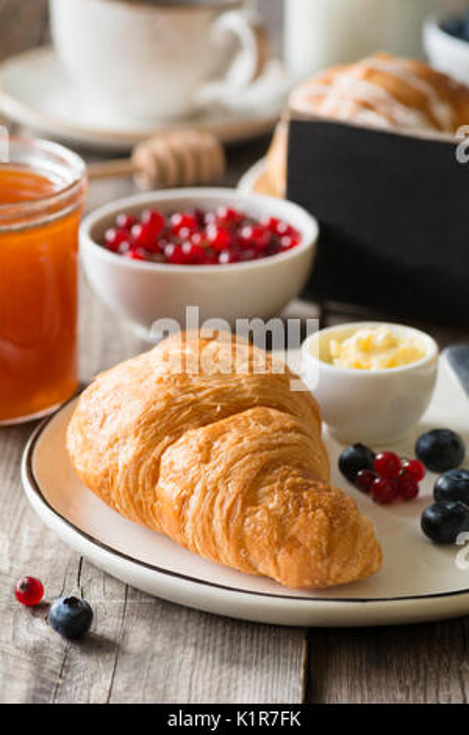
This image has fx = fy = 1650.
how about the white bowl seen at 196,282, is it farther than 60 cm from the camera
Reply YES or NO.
YES

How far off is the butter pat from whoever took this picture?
70.1 cm

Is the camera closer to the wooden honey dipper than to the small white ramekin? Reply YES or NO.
NO

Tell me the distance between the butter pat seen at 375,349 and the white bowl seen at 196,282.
10.7 cm

